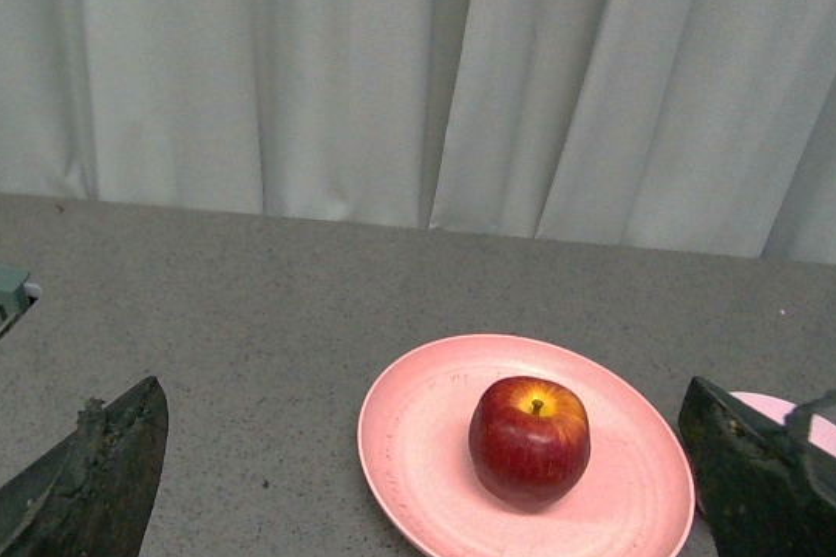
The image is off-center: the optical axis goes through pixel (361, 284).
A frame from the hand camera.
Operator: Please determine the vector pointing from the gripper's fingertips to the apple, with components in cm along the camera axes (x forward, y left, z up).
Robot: 27.5, -9.2, -7.1
